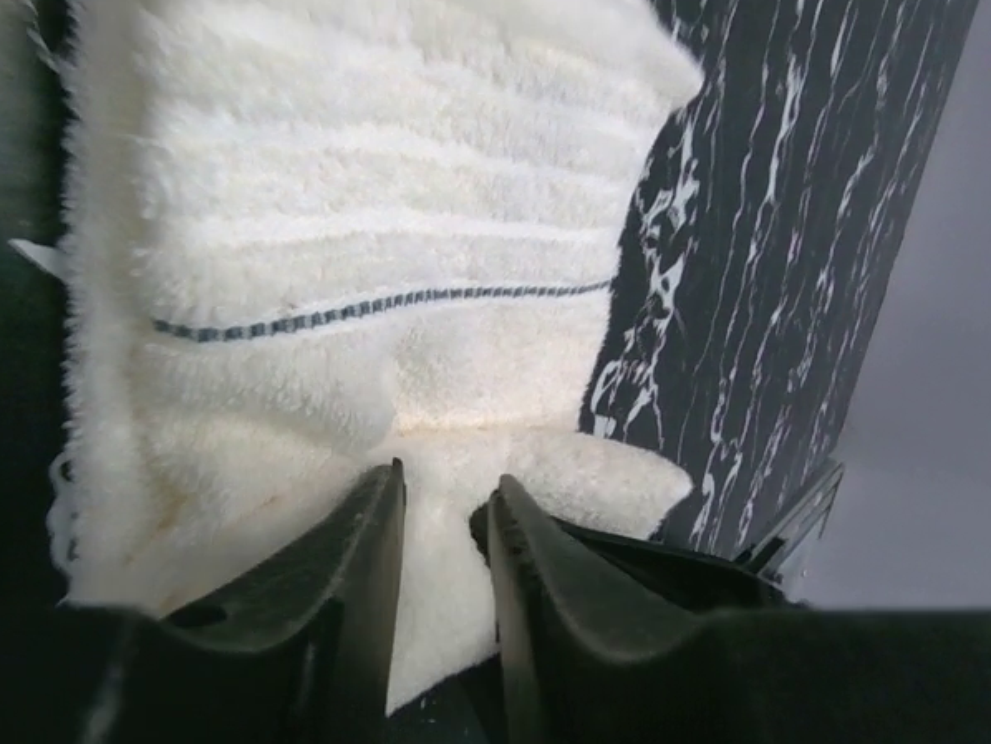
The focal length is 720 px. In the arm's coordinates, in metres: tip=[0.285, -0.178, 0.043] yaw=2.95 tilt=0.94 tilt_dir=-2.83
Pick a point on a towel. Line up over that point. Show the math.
Towel: pixel (358, 153)
Where the gripper would land: (369, 448)
Offset right in the picture ~ 0.003 m
Offset up in the picture ~ 0.064 m
Picture right, in the arm's axes = (cos(yaw), sin(yaw)) = (cos(2.95), sin(2.95)) = (-0.982, 0.190)
Picture up, in the arm's axes = (-sin(yaw), cos(yaw)) = (-0.190, -0.982)
Move = offset right * picture right + offset up * picture up = 0.003 * (-0.982, 0.190) + 0.064 * (-0.190, -0.982) = (-0.015, -0.062) m
Goal = tip + move = (0.285, -0.178) + (-0.015, -0.062) = (0.270, -0.240) m
Distance to move = sqrt((-0.015)**2 + (-0.062)**2) = 0.064 m
Already lined up (within 0.02 m)? 0.064 >= 0.02, so no
